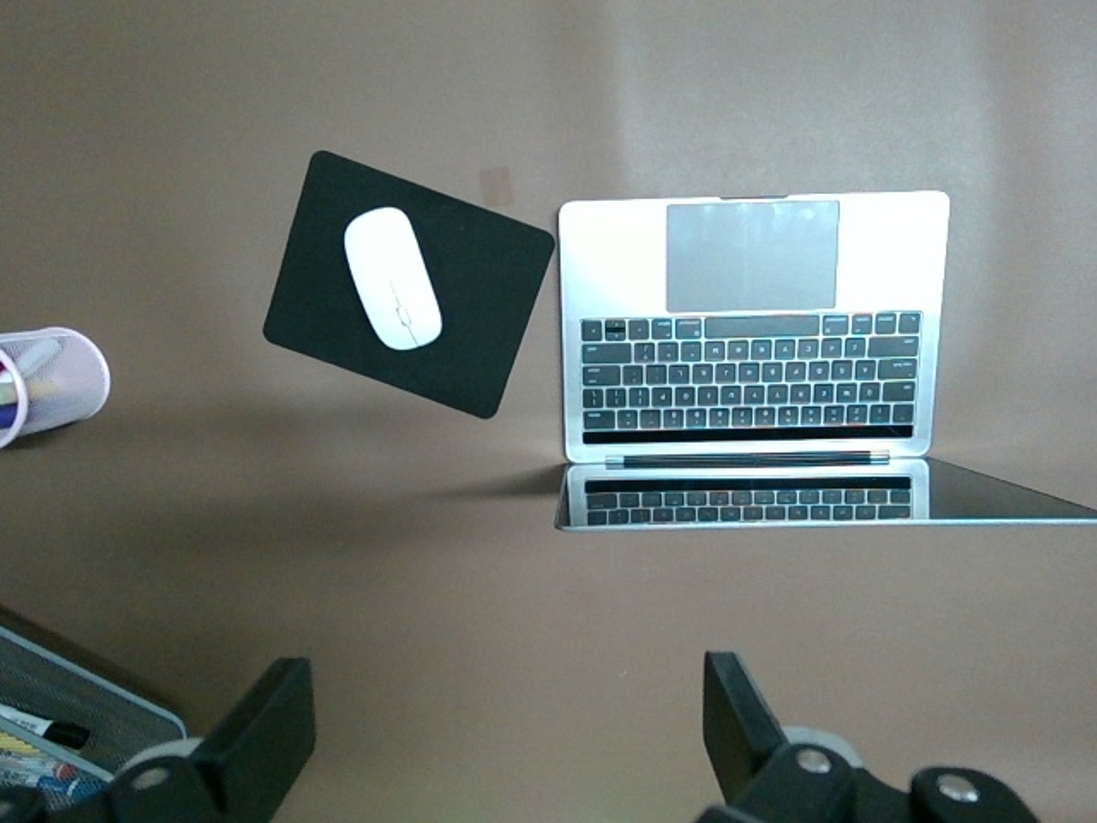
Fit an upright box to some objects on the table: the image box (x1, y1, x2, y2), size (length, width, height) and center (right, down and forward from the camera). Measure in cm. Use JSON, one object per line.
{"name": "silver laptop", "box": [557, 190, 950, 528], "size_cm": [29.7, 21.4, 17.2], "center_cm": [15.8, -4.6, 45.1]}

